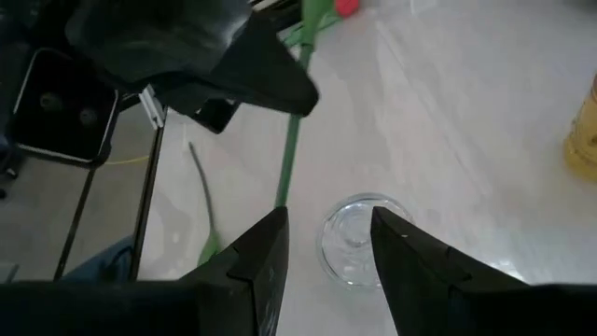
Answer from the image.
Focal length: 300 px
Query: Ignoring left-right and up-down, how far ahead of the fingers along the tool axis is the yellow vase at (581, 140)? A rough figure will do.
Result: 12 centimetres.
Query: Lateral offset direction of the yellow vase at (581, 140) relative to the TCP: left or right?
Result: Right.
